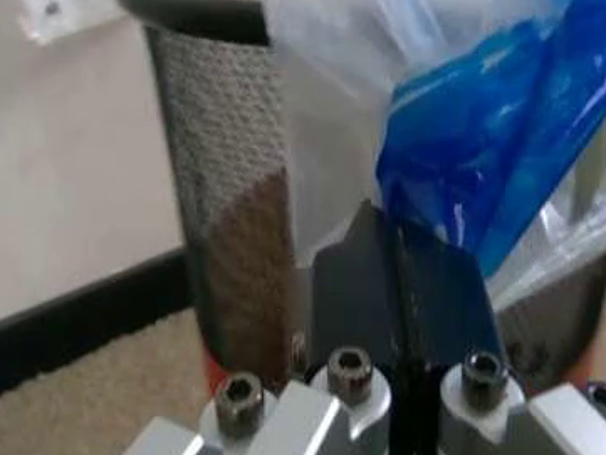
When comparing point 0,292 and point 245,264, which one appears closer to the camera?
point 245,264

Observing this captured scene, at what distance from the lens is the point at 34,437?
1.450 feet

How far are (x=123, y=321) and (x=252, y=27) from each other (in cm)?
41.1

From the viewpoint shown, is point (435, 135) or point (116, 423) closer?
point (435, 135)

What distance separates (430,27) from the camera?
11.3cm

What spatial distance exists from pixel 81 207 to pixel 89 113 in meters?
0.063

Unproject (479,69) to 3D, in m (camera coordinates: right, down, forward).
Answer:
(0.036, -0.024, 0.108)

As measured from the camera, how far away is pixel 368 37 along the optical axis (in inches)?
4.66

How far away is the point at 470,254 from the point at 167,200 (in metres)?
0.444

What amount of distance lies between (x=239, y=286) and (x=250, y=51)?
0.069 metres

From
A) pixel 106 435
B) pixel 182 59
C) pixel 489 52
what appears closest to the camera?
pixel 489 52

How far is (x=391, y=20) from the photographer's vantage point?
0.115 meters

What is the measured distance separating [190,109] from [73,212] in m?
0.344

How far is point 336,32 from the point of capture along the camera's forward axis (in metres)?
0.121

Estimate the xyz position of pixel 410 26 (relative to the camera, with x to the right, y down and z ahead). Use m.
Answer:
(0.023, -0.032, 0.114)

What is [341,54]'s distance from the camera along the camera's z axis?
122 mm

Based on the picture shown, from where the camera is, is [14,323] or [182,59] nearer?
[182,59]

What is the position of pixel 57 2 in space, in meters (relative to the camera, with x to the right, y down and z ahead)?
(-0.172, -0.119, 0.395)

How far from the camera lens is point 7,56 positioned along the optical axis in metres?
0.428

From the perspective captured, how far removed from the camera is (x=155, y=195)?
0.520 metres

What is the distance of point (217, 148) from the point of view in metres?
0.180

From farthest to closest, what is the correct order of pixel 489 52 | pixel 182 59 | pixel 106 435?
pixel 106 435 → pixel 182 59 → pixel 489 52

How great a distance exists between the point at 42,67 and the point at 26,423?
0.214 metres
